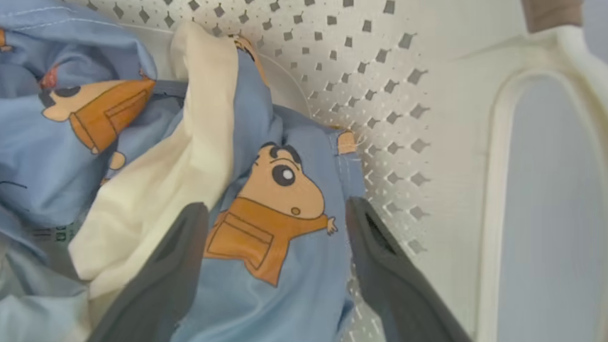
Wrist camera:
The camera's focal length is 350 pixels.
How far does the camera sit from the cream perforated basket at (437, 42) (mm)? about 103mm
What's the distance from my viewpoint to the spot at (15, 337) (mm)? about 125mm
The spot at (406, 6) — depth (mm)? about 105mm
